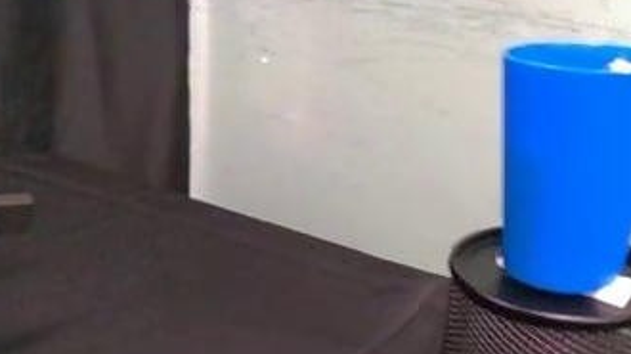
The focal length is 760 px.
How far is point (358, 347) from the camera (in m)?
0.436
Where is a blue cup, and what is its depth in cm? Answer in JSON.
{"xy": [591, 108], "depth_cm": 23.7}
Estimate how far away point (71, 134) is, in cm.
93.2
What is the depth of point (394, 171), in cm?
87.6
